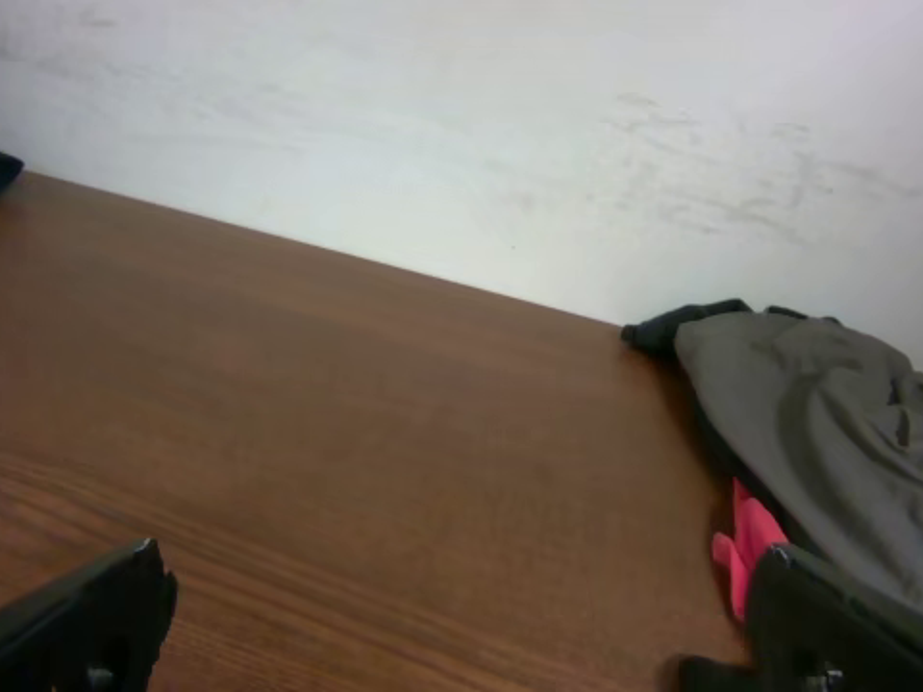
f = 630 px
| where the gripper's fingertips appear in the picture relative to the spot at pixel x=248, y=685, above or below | above |
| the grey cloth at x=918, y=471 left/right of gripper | right |
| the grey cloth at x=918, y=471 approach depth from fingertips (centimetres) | 24.8 |
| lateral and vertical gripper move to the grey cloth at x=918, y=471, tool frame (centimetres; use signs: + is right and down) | [28.6, 16.1] |
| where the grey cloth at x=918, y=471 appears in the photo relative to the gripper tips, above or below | above |
